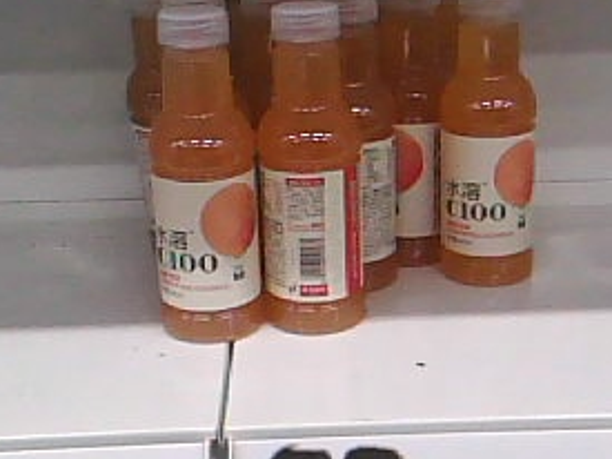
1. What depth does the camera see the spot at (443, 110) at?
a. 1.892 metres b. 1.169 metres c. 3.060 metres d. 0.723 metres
d. 0.723 metres
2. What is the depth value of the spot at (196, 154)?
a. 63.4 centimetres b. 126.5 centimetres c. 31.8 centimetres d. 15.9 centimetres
a. 63.4 centimetres
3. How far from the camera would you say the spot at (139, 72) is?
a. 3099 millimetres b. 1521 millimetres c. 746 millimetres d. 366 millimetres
c. 746 millimetres
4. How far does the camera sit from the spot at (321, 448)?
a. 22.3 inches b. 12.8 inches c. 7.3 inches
a. 22.3 inches
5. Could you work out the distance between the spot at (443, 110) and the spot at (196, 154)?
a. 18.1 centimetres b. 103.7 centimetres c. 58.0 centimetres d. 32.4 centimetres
a. 18.1 centimetres
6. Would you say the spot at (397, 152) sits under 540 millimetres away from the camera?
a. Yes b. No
b. No
